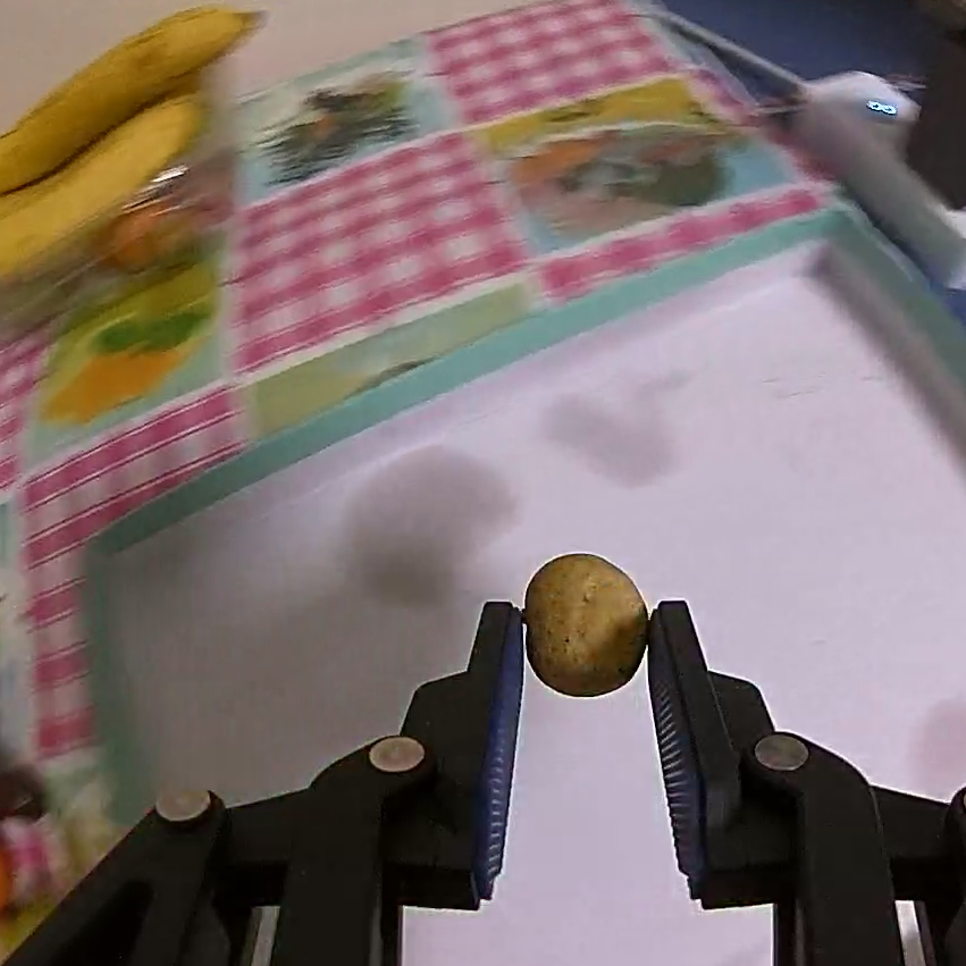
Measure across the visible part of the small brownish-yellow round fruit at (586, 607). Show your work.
Actual size ~ 2.5 cm
Endpoints: (586, 554), (586, 697)
Apparent size = 697 - 554 = 143 px
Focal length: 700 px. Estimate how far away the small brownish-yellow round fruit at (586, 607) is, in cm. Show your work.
Distance = focal length * actual size / apparent size = 700 * 2.5 / 143 = 12.2 cm
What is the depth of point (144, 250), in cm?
28.4
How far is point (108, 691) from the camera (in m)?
0.174
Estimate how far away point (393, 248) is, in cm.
27.7
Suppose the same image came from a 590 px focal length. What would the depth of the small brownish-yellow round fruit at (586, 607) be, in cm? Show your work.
Distance = focal length * actual size / apparent size = 590 * 2.5 / 143 = 10.3 cm
